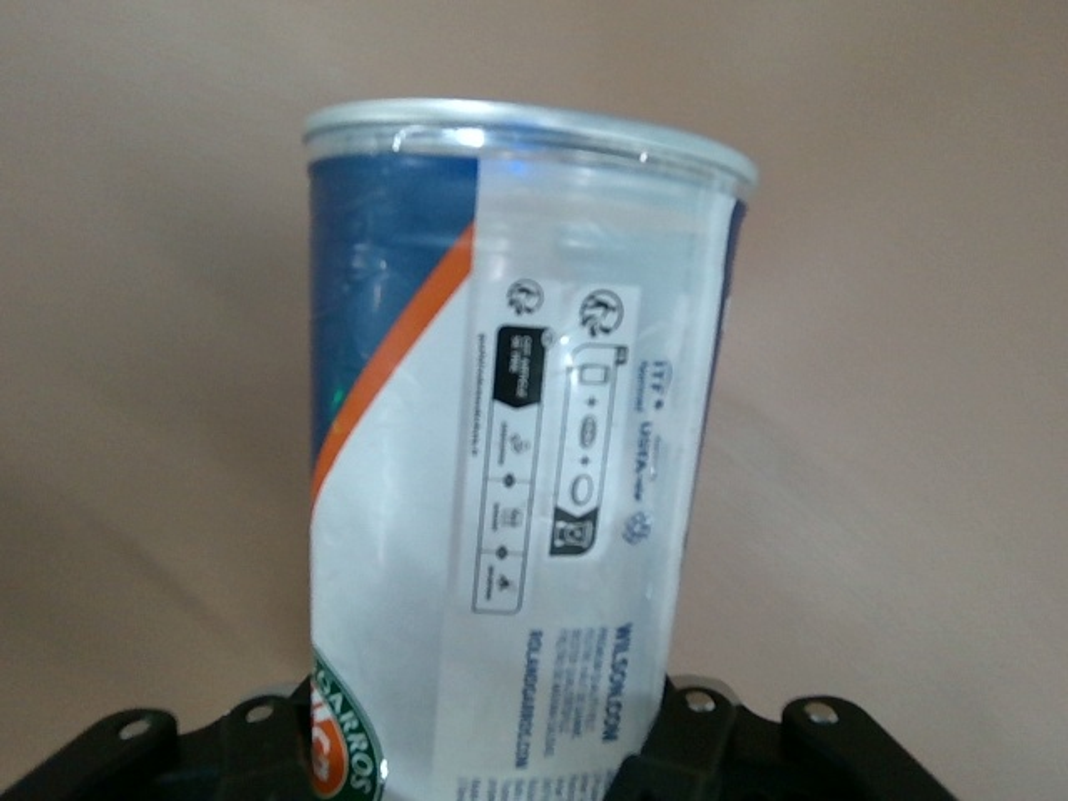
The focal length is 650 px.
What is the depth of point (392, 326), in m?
0.091
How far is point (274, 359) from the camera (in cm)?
26.0
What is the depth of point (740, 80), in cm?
25.1
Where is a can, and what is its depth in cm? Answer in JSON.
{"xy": [521, 262], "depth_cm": 8.9}
